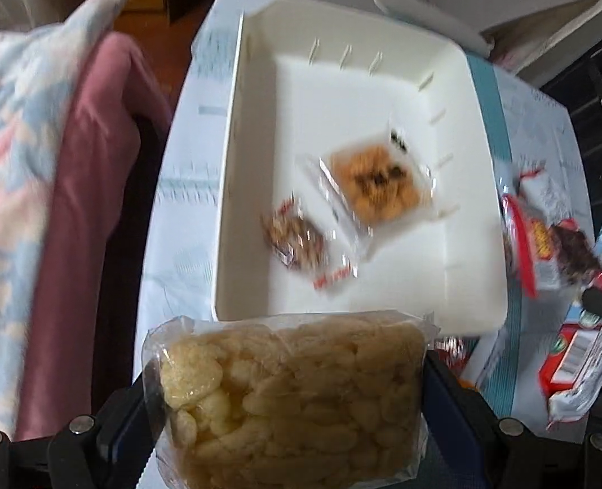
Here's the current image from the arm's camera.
Prompt: How far apart are the surface at [309, 82] and the surface at [23, 296] in real space, point to point, in centimetres? Answer in JSON.
Response: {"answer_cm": 45.9}

Prompt: In terms of distance to the camera, which is greater: the surface at [403, 110] or the surface at [223, 182]? Answer in JSON.
Response: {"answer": "surface at [403, 110]"}

Prompt: Do you think the surface at [180, 58] or the surface at [23, 296] is closer to the camera? Answer in JSON.
Response: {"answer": "surface at [23, 296]"}

Prompt: What is the depth value of the surface at [550, 368], in centimetres? Answer in JSON.
Response: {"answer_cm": 16.7}

Prompt: Estimate how far from the lens the surface at [247, 405] is. I need it in centimetres. Answer in JSON.
Response: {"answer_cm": 8.5}

Prompt: In the actual world, the surface at [550, 368] is how far from the surface at [403, 110], in centimetres? Answer in JSON.
Response: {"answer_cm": 32.9}

